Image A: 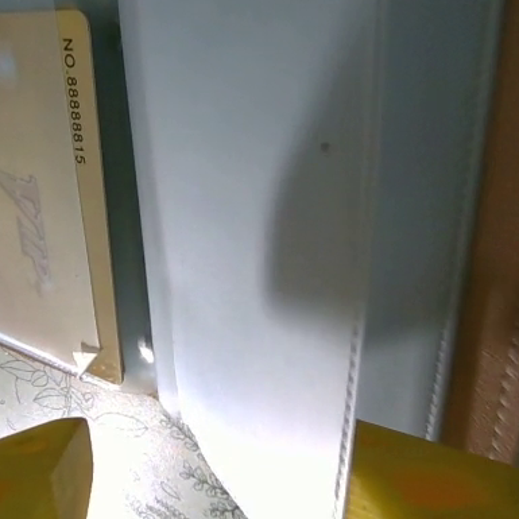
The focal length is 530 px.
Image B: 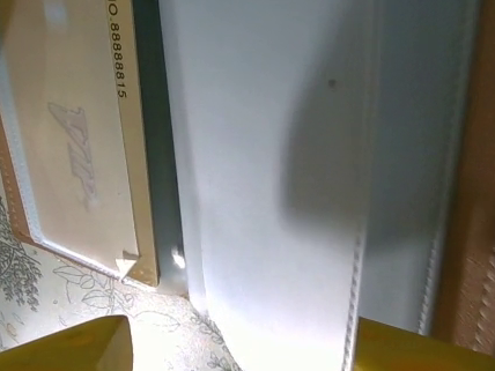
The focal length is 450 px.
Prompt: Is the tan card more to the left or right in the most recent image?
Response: Left

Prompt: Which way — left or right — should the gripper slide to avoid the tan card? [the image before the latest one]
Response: Right

